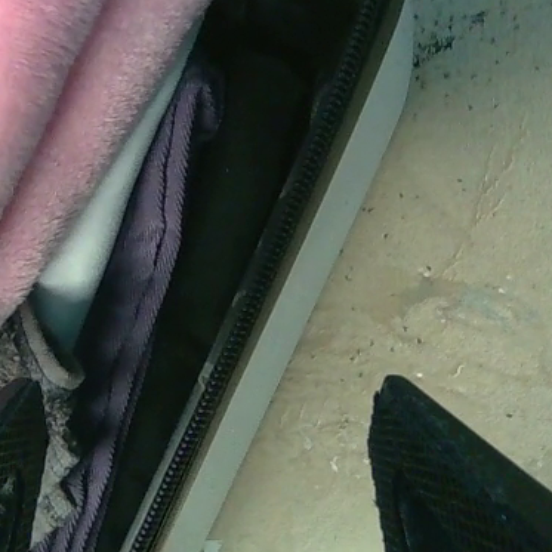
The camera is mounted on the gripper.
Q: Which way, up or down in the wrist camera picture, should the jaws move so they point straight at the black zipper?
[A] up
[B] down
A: A
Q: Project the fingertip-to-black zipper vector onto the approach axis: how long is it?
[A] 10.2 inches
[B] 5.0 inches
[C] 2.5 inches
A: C
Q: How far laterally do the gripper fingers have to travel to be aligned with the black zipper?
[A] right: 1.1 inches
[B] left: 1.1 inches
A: A
